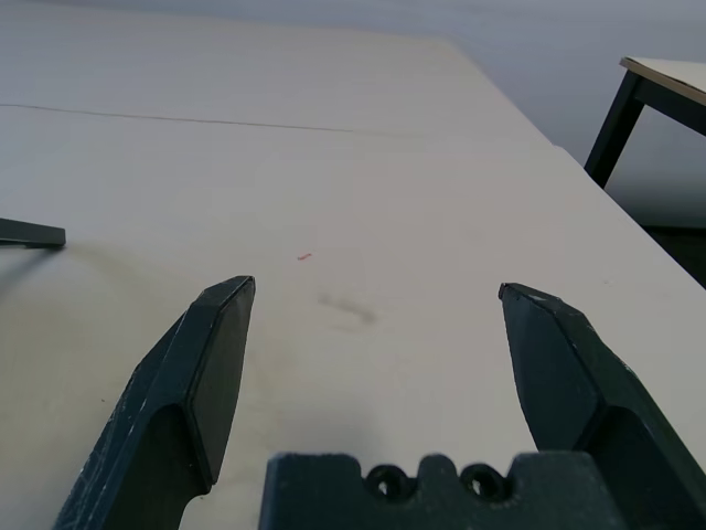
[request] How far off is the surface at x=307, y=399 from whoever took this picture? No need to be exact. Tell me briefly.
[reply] In this image, the depth of the surface at x=307, y=399 is roughly 18 centimeters.
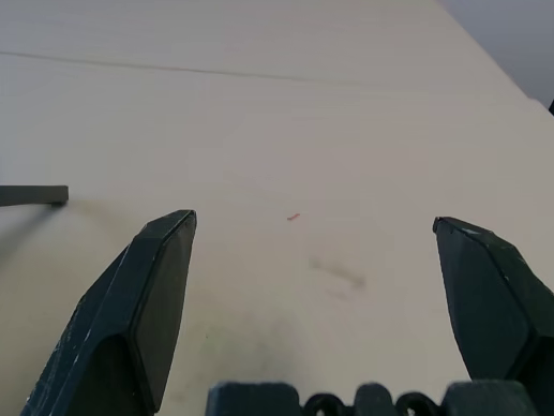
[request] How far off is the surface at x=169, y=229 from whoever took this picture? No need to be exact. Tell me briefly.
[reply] In this image, the depth of the surface at x=169, y=229 is roughly 10 centimeters.
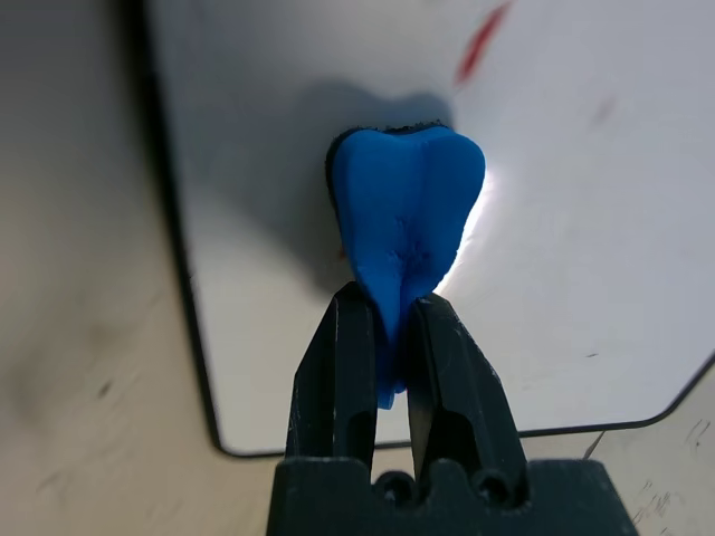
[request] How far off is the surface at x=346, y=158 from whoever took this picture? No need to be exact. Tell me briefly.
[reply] In this image, the depth of the surface at x=346, y=158 is roughly 10 centimeters.
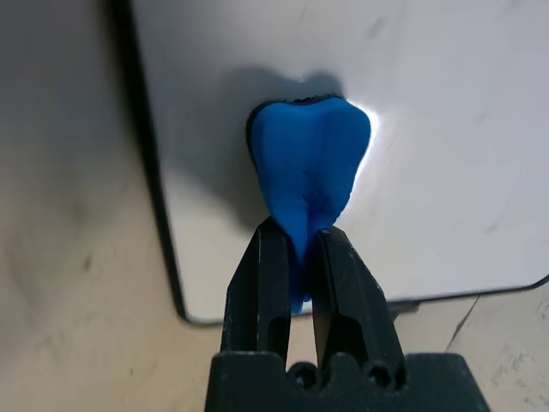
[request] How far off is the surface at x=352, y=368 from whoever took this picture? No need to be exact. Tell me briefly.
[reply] In this image, the depth of the surface at x=352, y=368 is roughly 6 centimeters.
